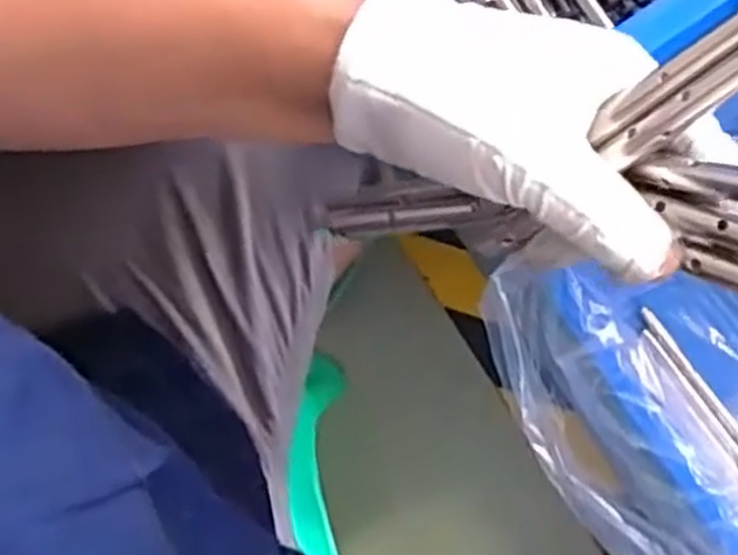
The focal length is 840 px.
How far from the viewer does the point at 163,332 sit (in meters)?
0.401

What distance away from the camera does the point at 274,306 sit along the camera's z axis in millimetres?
421

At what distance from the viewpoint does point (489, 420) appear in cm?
72.8

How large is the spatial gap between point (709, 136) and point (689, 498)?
1.351 feet

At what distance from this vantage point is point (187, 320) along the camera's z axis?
0.400m

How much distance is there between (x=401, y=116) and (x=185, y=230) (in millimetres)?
171

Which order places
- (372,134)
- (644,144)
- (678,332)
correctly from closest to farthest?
(644,144) < (372,134) < (678,332)

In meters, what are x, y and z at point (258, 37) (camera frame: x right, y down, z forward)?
(-0.031, -0.070, 0.249)

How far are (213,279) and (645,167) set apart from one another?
223 mm

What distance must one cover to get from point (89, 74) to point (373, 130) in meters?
0.094

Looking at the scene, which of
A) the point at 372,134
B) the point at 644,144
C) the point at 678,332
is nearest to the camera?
the point at 644,144

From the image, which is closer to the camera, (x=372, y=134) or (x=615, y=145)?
(x=615, y=145)

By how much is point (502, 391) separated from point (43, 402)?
1.670 ft

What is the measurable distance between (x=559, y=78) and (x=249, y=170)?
178mm

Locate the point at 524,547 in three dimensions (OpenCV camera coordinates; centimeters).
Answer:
(12.8, 20.9, 70.0)

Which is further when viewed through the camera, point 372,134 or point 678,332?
point 678,332

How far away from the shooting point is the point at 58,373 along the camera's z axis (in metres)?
0.278

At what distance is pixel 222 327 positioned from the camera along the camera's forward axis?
41.2cm

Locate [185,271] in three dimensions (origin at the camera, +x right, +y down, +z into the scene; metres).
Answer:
(-0.073, -0.006, 0.388)

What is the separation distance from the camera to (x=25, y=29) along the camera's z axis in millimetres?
275

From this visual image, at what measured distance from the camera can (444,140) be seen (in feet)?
0.744

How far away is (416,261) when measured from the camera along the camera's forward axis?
0.742 m
